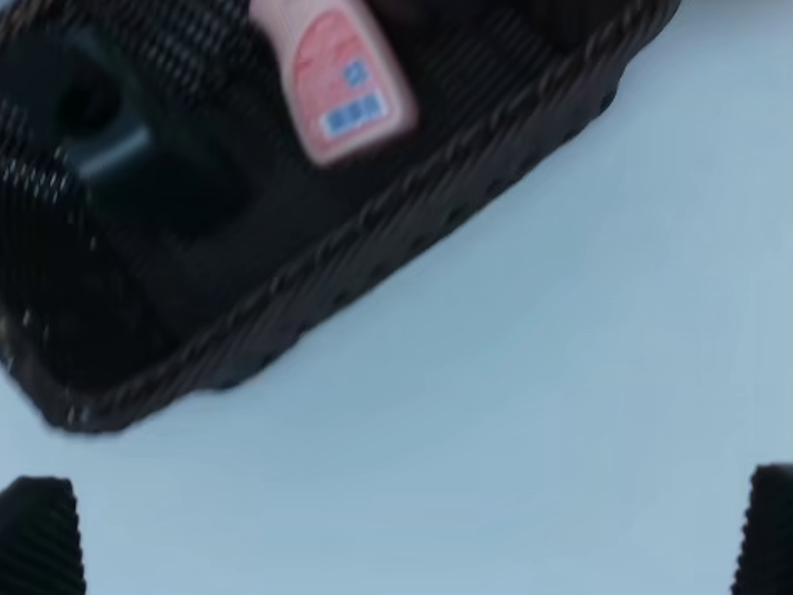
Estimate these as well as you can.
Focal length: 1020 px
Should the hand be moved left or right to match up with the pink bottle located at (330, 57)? Left
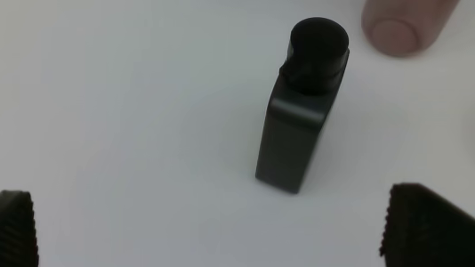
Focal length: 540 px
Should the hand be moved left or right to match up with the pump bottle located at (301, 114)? Right
